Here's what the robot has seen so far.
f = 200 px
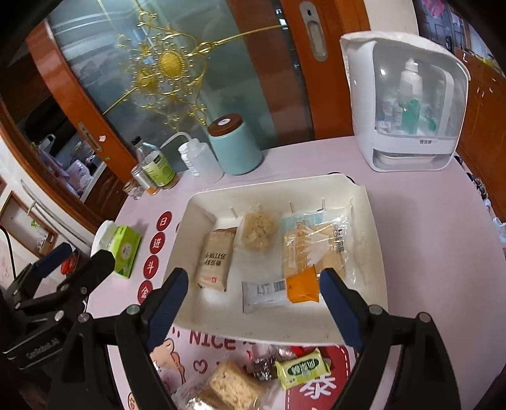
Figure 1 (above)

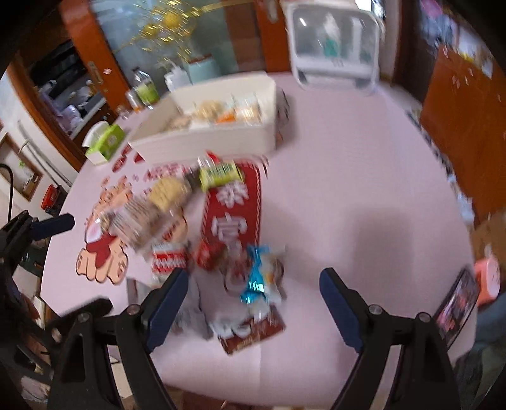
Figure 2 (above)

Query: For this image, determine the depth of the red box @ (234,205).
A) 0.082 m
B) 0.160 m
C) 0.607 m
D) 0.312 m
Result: D
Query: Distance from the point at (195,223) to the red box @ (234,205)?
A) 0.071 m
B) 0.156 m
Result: A
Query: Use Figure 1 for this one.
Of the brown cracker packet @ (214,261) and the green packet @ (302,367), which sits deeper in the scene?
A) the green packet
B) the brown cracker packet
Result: B
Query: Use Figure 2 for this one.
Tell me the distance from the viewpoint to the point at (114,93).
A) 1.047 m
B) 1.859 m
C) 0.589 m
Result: C
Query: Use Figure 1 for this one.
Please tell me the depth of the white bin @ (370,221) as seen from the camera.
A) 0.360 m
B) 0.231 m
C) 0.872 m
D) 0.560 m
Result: B
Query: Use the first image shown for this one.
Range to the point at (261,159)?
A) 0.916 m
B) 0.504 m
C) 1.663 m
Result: B
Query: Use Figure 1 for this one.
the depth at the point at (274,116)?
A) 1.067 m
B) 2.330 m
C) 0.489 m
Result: C
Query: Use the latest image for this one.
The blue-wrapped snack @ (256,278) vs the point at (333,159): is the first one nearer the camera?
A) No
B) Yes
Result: B
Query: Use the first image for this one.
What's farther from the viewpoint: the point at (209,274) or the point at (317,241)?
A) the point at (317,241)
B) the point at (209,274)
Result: B
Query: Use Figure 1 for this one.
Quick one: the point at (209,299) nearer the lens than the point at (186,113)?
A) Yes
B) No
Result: A
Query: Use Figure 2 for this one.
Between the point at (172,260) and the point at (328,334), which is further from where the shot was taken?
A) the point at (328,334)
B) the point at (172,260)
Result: B
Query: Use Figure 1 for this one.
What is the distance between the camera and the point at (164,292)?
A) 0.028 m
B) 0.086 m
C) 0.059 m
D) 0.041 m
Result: B
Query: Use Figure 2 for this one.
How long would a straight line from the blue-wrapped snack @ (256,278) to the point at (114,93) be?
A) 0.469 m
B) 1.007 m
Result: B
